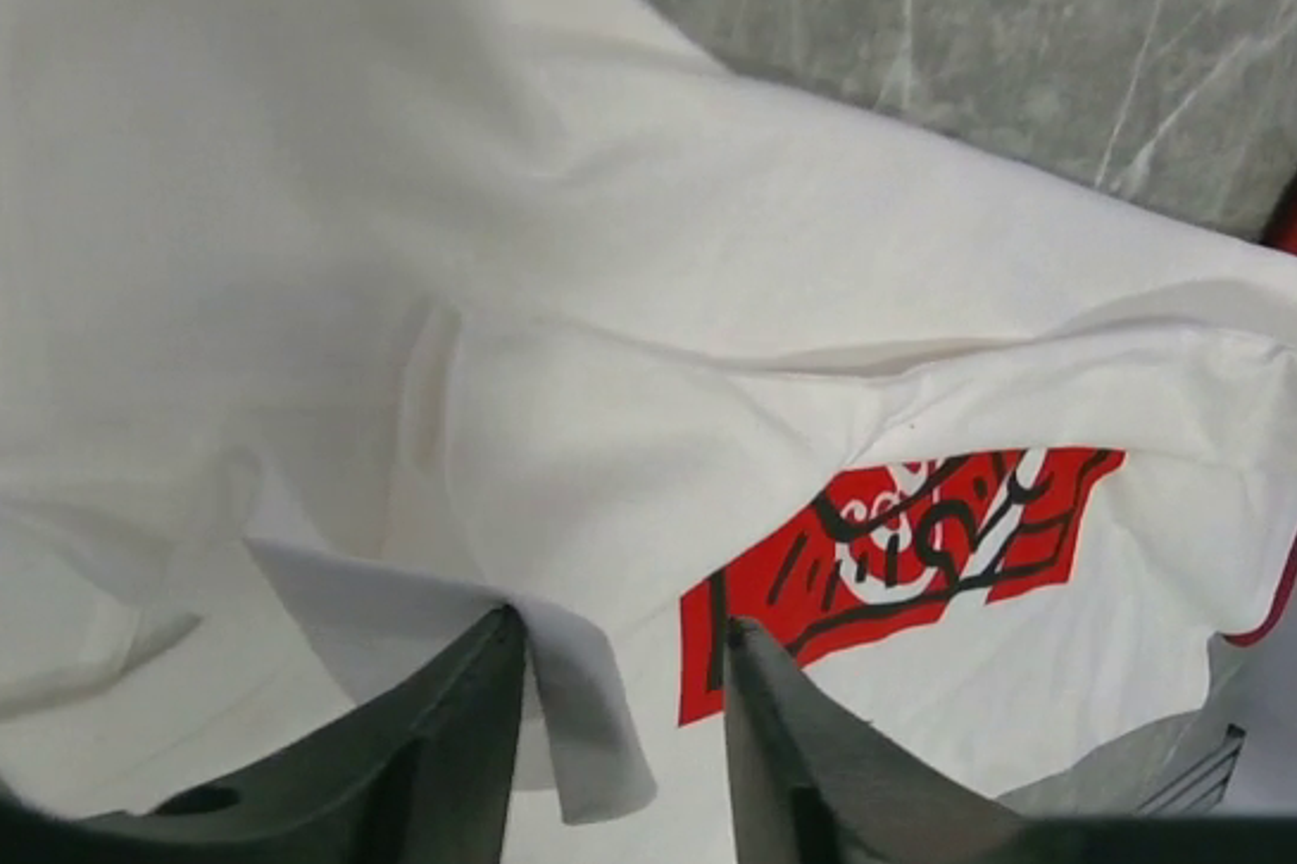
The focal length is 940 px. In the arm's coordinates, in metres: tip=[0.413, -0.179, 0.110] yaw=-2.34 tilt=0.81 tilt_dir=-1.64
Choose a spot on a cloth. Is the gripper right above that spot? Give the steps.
Cloth: at (386, 267)
Going straight down, the gripper lands at: (611, 627)
Offset right in the picture ≈ 0.004 m
Offset up in the picture ≈ 0.047 m
Picture right, in the arm's axes = (cos(yaw), sin(yaw)) = (cos(-2.34), sin(-2.34)) = (-0.696, -0.718)
Picture up, in the arm's axes = (-sin(yaw), cos(yaw)) = (0.718, -0.696)
Move = offset right × picture right + offset up × picture up = 0.004 × (-0.696, -0.718) + 0.047 × (0.718, -0.696) = (0.031, -0.036) m
New position = tip + move = (0.413, -0.179) + (0.031, -0.036) = (0.444, -0.215) m
Length of the move = √(0.031² + (-0.036)²) = 0.048 m
Lined up (within 0.02 m)? 0.048 ≥ 0.02, so no
